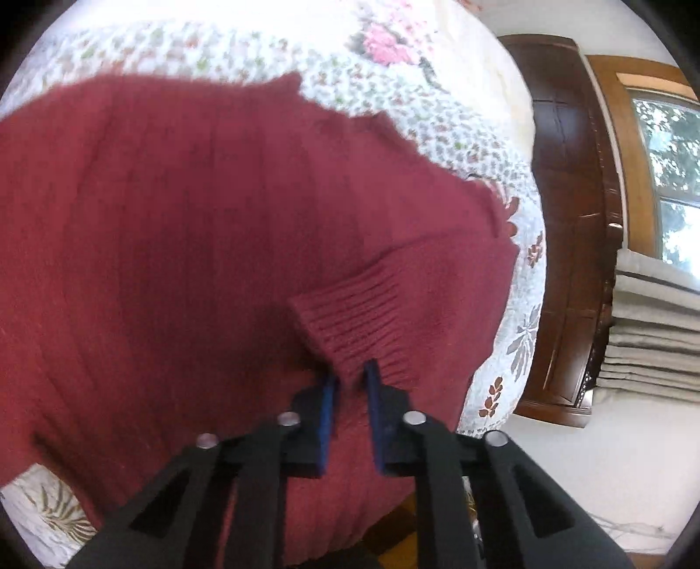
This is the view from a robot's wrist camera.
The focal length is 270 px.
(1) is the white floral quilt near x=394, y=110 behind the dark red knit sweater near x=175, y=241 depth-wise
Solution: Yes.
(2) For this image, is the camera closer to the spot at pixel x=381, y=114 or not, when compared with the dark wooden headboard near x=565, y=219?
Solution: Yes.
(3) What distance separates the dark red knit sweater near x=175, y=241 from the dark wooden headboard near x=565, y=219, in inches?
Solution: 47.2
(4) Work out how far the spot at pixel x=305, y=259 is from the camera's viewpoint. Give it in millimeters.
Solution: 135
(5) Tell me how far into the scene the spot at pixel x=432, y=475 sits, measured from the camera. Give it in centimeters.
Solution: 5.7
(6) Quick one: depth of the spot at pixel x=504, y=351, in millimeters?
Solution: 495
